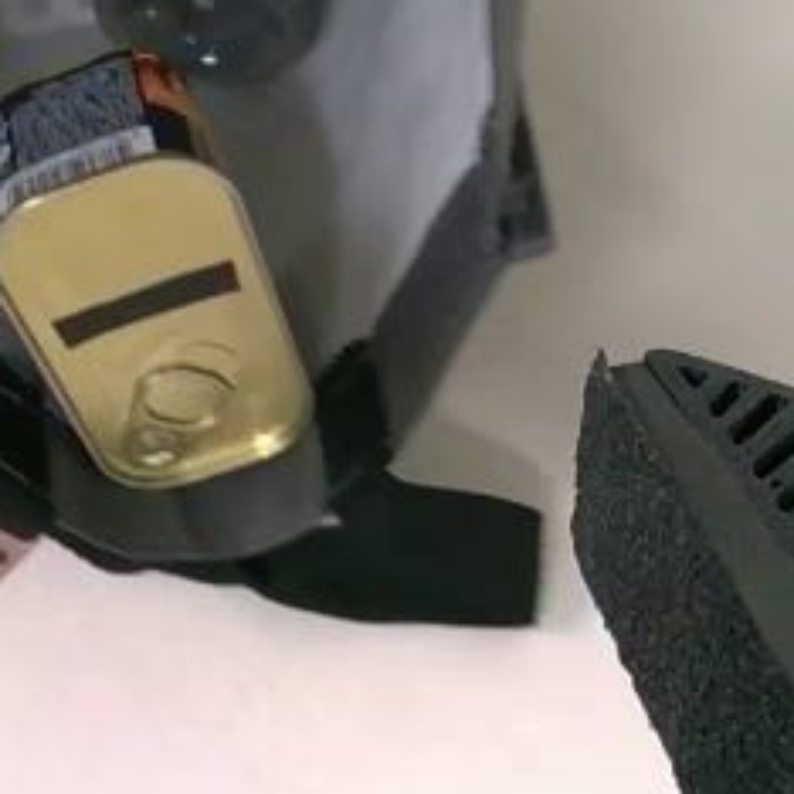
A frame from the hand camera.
**is the gold-lidded tin at pixel (127, 269) thinner than 0.1 meters across
Write 1 for yes and 0 for no.**
1

**What distance is the gold-lidded tin at pixel (127, 269) from the camera at? (in m) Leave out the unit.**
0.291

